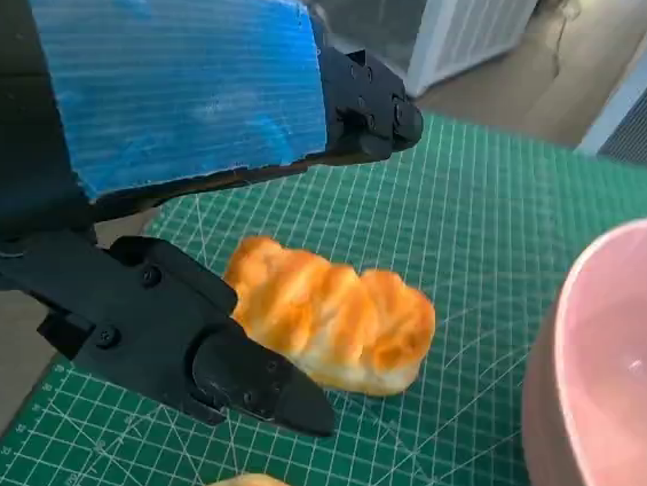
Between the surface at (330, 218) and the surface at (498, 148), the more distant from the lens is the surface at (498, 148).
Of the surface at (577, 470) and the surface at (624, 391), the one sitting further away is the surface at (624, 391).
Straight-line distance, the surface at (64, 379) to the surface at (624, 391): 275 millimeters.
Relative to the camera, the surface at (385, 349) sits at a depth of 188 millimeters.
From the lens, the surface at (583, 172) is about 346 millimeters away.
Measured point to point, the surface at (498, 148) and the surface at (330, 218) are 159 millimeters apart.
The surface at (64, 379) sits 215 millimeters from the camera.
